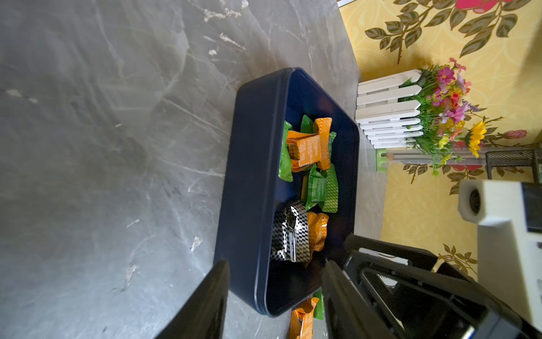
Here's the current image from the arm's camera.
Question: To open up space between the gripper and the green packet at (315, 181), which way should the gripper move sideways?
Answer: left

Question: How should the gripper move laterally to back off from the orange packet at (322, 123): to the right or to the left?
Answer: left

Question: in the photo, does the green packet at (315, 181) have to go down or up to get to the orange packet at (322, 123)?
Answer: up

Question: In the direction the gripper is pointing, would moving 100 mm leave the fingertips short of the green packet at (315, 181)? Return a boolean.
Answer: True

